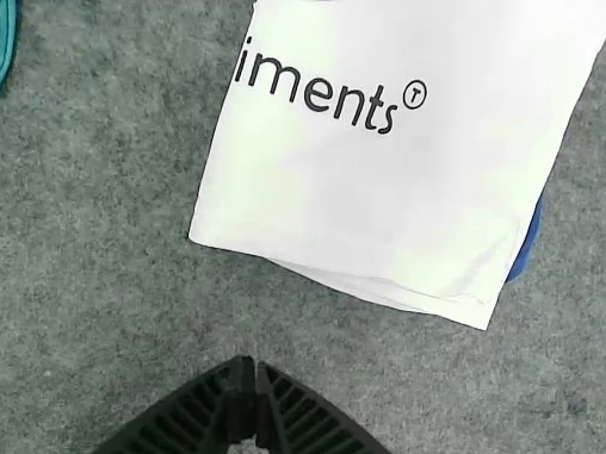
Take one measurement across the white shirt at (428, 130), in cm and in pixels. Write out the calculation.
Physical size ≈ 13.9 cm
Edge pixels: (234, 68), (550, 169)
Size in the image = √((550 − 234)² + (169 − 68)²) = 332 px
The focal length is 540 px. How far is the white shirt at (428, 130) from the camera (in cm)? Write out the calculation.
Depth = focal length × physical size ÷ size in the image = 540 × 13.9 ÷ 332 = 22.6 cm
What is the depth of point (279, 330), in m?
0.27
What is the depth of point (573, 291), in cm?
29.7
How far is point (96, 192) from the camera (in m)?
0.24
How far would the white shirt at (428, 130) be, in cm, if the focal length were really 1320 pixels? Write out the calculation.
Depth = focal length × physical size ÷ size in the image = 1320 × 13.9 ÷ 332 = 55.3 cm
